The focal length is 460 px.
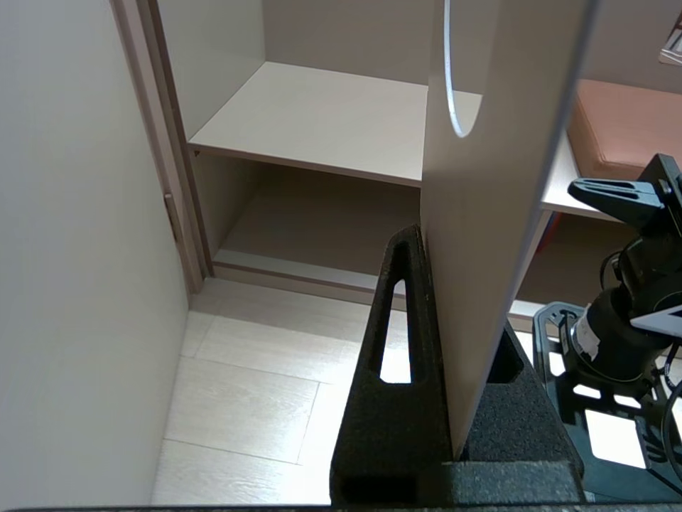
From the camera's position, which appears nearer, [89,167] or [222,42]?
[89,167]

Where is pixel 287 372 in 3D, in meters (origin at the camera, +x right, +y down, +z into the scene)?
(-0.122, 0.266, 1.071)

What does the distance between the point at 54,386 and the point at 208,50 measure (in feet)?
2.426

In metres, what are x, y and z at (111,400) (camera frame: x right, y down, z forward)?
(-0.337, 0.214, 0.711)

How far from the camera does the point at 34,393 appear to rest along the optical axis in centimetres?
52.1

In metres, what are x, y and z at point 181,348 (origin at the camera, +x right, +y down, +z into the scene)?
(-0.364, 0.214, 1.097)

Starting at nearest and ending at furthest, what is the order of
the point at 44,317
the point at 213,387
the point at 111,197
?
1. the point at 44,317
2. the point at 111,197
3. the point at 213,387

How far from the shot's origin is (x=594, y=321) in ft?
1.513

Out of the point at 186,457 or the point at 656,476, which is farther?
the point at 186,457

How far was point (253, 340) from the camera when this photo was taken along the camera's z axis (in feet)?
3.709

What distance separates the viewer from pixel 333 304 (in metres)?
1.218

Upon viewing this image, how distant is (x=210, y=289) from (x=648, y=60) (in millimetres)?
1192

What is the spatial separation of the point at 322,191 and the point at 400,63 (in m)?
0.460

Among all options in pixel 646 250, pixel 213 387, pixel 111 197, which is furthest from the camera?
pixel 213 387

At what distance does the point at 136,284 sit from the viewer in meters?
0.829

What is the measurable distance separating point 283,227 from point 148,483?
0.726 metres

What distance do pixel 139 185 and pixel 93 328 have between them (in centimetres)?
29.5

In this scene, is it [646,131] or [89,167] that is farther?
[646,131]

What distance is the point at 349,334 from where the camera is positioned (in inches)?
45.32

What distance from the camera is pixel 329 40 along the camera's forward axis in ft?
3.865

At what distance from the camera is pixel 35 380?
52.5 centimetres

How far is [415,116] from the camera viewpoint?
1103 millimetres

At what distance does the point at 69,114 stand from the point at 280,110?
546mm
